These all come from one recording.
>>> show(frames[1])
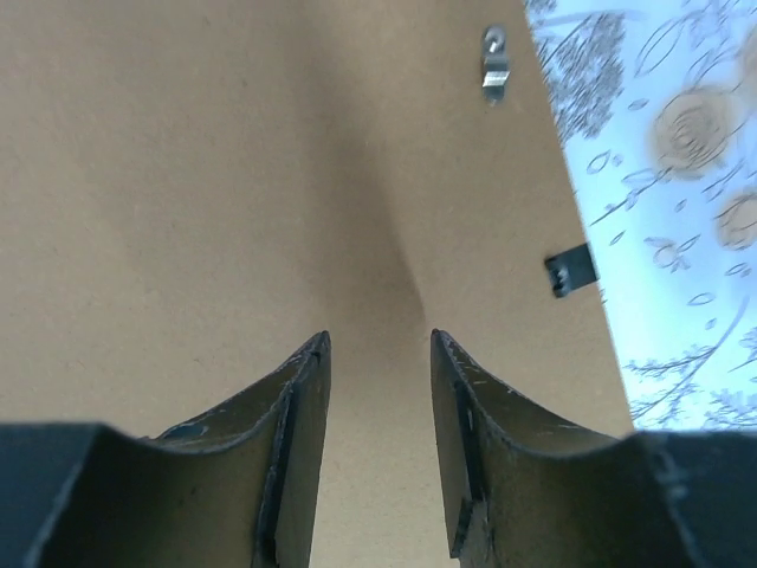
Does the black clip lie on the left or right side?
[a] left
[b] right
[b]
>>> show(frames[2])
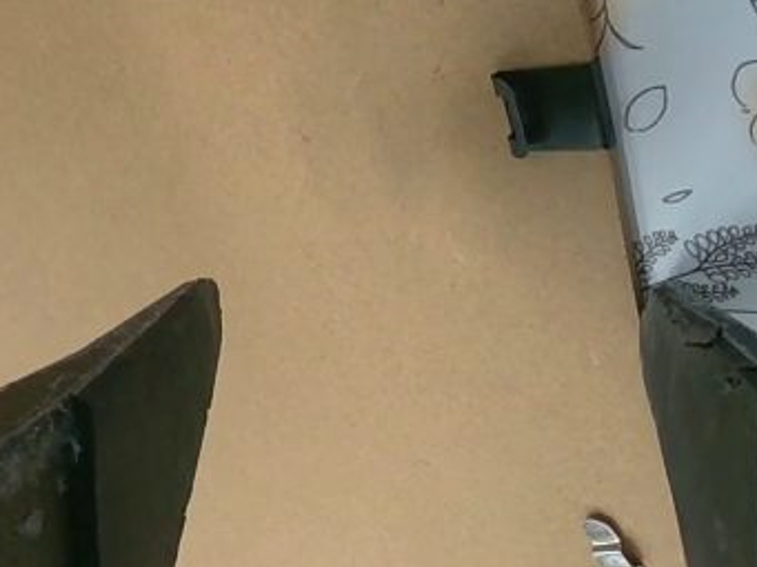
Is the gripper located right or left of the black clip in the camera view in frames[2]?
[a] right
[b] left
[b]
